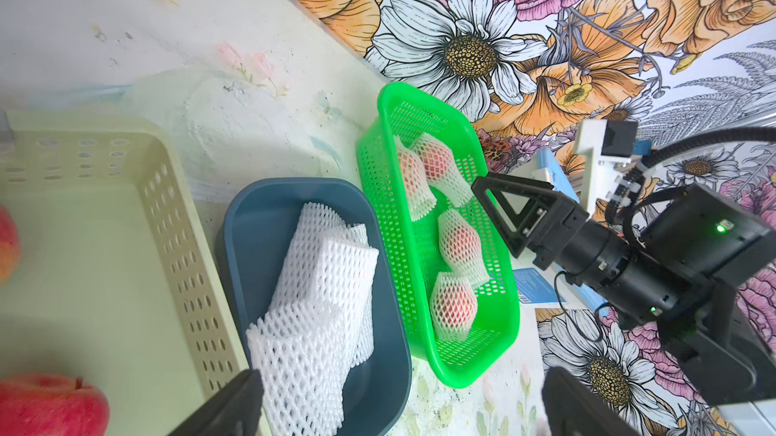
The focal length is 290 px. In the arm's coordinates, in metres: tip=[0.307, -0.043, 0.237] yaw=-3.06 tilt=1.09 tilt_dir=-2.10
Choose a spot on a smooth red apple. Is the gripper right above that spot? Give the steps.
Smooth red apple: pixel (62, 423)
Going straight down, the gripper lands at: (235, 359)
Error right in the image ≈ -0.071 m
Error up in the image ≈ -0.025 m
Image right, in the arm's axes = (cos(yaw), sin(yaw)) = (cos(-3.06), sin(-3.06)) = (-0.997, -0.082)
Image up, in the arm's axes = (-sin(yaw), cos(yaw)) = (0.082, -0.997)
Move = error right × image right + error up × image up = -0.071 × (-0.997, -0.082) + (-0.025) × (0.082, -0.997) = (0.069, 0.031) m
Goal = tip + move = (0.307, -0.043) + (0.069, 0.031) = (0.376, -0.012) m
Distance to move = √(0.069² + 0.031²) = 0.076 m
Lined up (within 0.02 m)? 0.076 ≥ 0.02, so no
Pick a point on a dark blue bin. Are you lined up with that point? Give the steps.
Dark blue bin: pixel (264, 211)
Going straight down, the gripper lands at: (235, 359)
Error right in the image ≈ 0.031 m
Error up in the image ≈ 0.129 m
Image right, in the arm's axes = (cos(yaw), sin(yaw)) = (cos(-3.06), sin(-3.06)) = (-0.997, -0.082)
Image up, in the arm's axes = (-sin(yaw), cos(yaw)) = (0.082, -0.997)
Move = error right × image right + error up × image up = 0.031 × (-0.997, -0.082) + 0.129 × (0.082, -0.997) = (-0.020, -0.131) m
Goal = tip + move = (0.307, -0.043) + (-0.020, -0.131) = (0.287, -0.174) m
Distance to move = √((-0.020)² + (-0.131)²) = 0.133 m
Lined up (within 0.02 m)? 0.133 ≥ 0.02, so no
